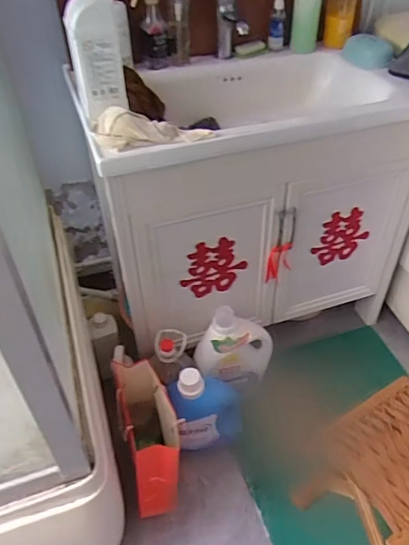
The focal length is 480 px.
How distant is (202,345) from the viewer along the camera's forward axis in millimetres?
1222

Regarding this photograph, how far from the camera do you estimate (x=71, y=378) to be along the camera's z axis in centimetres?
87.6

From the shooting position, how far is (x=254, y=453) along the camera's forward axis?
4.134 feet

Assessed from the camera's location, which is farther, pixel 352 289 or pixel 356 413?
pixel 352 289

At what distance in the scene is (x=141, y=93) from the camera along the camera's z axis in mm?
1102

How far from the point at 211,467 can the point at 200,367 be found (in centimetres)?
25.2

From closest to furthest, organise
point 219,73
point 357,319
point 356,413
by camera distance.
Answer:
point 356,413 < point 219,73 < point 357,319

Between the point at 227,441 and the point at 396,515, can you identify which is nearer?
the point at 396,515

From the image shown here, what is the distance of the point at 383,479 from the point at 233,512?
16.76 inches

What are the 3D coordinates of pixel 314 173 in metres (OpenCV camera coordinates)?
(0.246, -0.222, 1.061)

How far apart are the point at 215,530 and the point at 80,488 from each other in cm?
50.3

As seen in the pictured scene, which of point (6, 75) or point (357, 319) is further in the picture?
point (357, 319)

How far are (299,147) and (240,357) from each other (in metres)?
0.548

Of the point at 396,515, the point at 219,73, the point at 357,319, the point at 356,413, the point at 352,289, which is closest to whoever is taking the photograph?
the point at 396,515

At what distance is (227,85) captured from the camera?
122.2cm

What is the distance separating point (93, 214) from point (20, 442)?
95.8 cm

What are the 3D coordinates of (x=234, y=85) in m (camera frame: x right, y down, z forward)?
(0.077, -0.483, 1.235)

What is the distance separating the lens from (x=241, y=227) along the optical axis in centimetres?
111.3

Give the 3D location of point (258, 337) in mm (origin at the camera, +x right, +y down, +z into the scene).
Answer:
(142, 171, 1249)

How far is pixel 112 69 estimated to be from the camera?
93.7cm

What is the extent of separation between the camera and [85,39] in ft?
2.981

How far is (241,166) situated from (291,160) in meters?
0.117

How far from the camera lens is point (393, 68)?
3.742 feet
